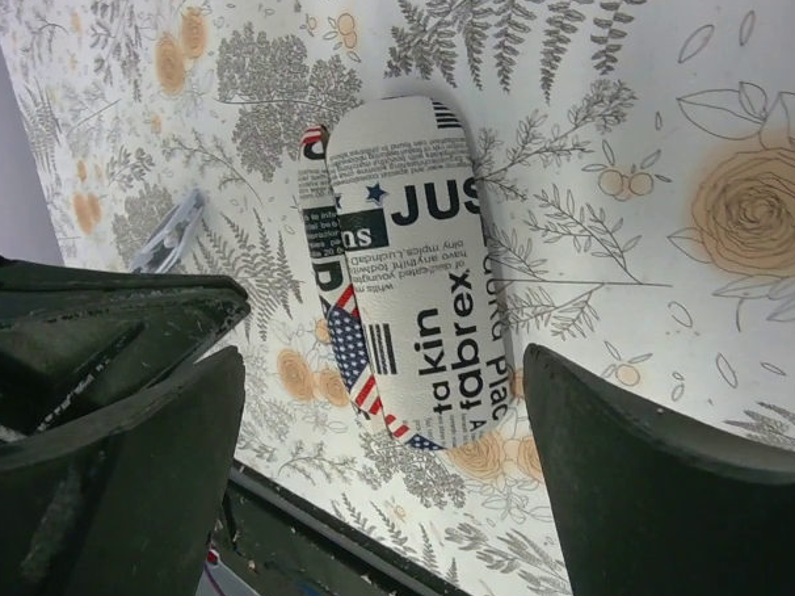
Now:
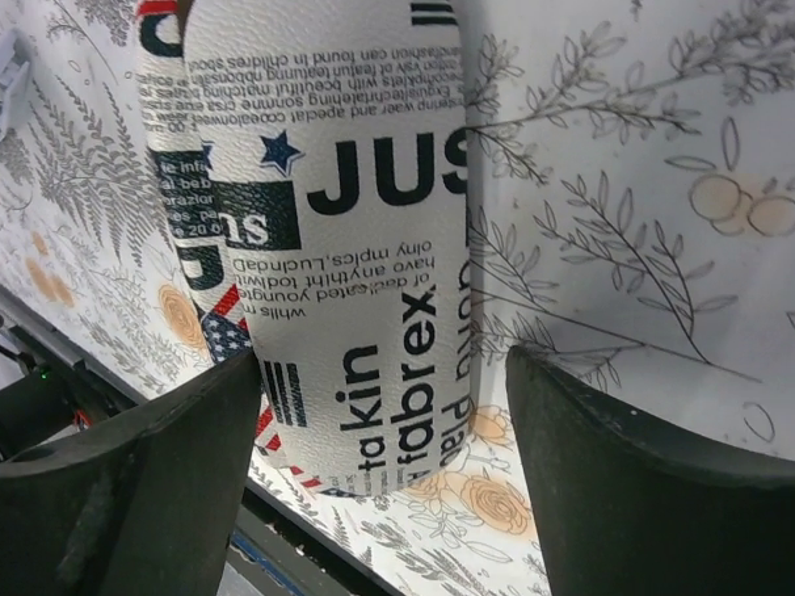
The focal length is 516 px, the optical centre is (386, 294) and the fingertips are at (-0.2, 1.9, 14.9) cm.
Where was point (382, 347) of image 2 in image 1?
[440, 309]
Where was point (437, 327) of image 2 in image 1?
[474, 297]
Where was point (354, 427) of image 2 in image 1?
[428, 372]
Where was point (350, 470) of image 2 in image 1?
[428, 413]
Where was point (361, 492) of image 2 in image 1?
[437, 441]
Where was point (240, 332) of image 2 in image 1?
[352, 319]
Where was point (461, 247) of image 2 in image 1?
[481, 245]
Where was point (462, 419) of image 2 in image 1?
[503, 376]
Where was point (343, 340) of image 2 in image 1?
[416, 304]
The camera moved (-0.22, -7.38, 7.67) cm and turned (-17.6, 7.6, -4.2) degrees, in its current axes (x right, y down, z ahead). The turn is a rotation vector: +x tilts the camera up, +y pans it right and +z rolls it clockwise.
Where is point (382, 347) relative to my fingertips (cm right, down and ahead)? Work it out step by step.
Match in image 1: (440, 309)
Lens distortion: small
With the camera's turn undone = (440, 309) rotated by (17.6, -7.6, 4.2) degrees = (376, 148)
Parallax in y = 148 − 347 = -199 px
Pixels from centre = 148 − 294 = -146 px
Depth = (focal length × move down − pixels from centre × move ahead) / parallax = (516 × (-7.38) − (-146) × 7.67) / (-199) = (-3808.08 − (-1119.82)) / (-199) = -2688.26 / (-199) = 13.5 cm
Right of the camera = (x − centre x) × depth / focal length = (382 − 386) × 13.5 / 516 = -0.1 cm
Down from the camera = (y − centre y) × depth / focal length = (347 − 294) × 13.5 / 516 = 1.4 cm
Offset = (right, down, depth) − fingertips = (-0.1, 1.4, 13.5) − (-0.2, 1.9, 14.9) = (0.1, -0.5, -1.4) cm
If I closed now, would that point be between the fingertips? maybe
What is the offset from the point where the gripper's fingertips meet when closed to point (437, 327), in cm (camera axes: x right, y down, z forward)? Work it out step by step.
Match in image 1: (474, 297)
Lens distortion: small
With the camera's turn undone = (474, 297) rotated by (17.6, -7.6, 4.2) degrees = (412, 139)
Parallax in y = 139 − 327 = -188 px
Pixels from centre = 139 − 294 = -155 px
Depth = (focal length × move down − pixels from centre × move ahead) / parallax = (516 × (-7.38) − (-155) × 7.67) / (-188) = (-3808.08 − (-1188.85)) / (-188) = -2619.23 / (-188) = 13.9 cm
Right of the camera = (x − centre x) × depth / focal length = (437 − 386) × 13.9 / 516 = 1.4 cm
Down from the camera = (y − centre y) × depth / focal length = (327 − 294) × 13.9 / 516 = 0.9 cm
Offset = (right, down, depth) − fingertips = (1.4, 0.9, 13.9) − (-0.2, 1.9, 14.9) = (1.6, -1.0, -1.0) cm
If I closed now, would that point be between the fingertips? maybe
